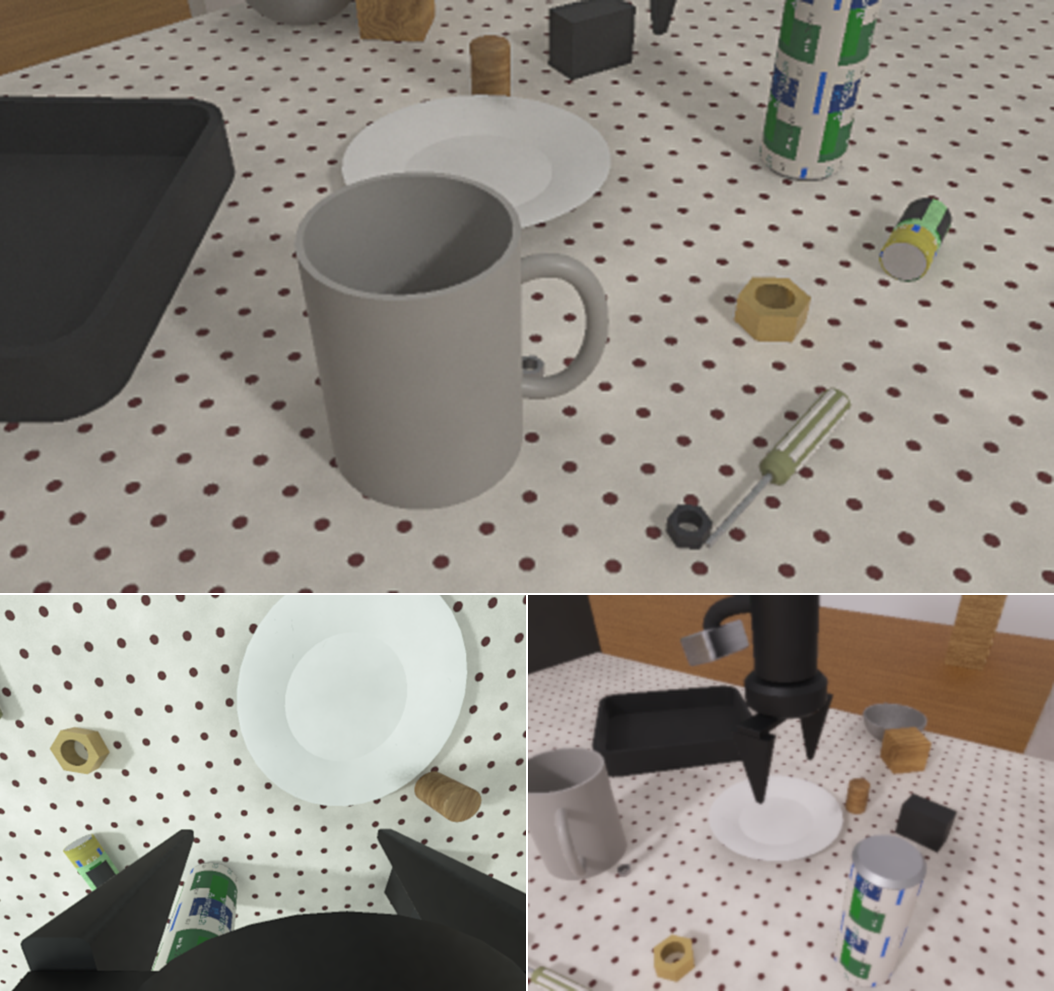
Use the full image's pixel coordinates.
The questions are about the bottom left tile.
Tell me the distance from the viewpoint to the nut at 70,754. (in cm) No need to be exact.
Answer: 22 centimeters.
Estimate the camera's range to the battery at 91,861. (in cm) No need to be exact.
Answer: 24 centimeters.
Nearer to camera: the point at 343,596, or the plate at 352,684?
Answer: The point at 343,596.
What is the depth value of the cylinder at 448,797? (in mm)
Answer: 201 millimeters.
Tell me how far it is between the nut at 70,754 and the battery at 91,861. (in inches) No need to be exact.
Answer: 4 inches.
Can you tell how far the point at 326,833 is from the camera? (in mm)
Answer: 257 millimeters.
